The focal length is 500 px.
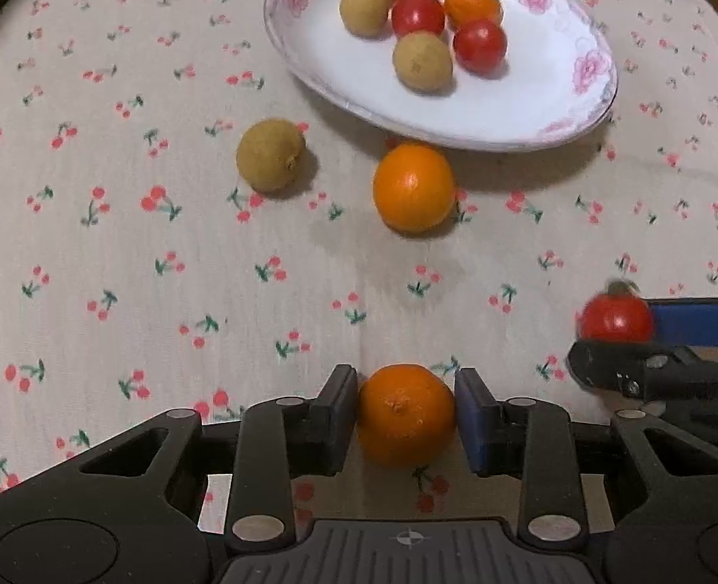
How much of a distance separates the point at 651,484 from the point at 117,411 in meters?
0.17

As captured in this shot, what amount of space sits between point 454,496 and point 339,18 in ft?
0.80

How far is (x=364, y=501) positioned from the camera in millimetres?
168

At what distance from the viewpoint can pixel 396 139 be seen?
0.755ft

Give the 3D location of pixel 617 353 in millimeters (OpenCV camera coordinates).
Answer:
(88, 22, 156)

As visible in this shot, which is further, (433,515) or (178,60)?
(178,60)

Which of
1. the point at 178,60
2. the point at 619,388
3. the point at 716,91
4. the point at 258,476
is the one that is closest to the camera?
the point at 258,476

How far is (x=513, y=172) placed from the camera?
231 millimetres

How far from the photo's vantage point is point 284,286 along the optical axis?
19.6 cm

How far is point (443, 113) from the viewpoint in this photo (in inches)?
9.16

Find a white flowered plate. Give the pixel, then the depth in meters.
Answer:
(532, 107), 0.240 meters

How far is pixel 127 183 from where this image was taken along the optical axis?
0.667 feet

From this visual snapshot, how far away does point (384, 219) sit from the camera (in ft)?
0.65

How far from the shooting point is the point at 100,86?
0.22 m

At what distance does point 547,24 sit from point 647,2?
160 mm

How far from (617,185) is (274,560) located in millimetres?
249

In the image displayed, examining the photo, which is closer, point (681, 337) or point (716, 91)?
point (681, 337)

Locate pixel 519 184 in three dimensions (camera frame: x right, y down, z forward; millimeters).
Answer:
(77, -51, 229)

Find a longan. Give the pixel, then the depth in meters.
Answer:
(270, 155), 0.191 meters
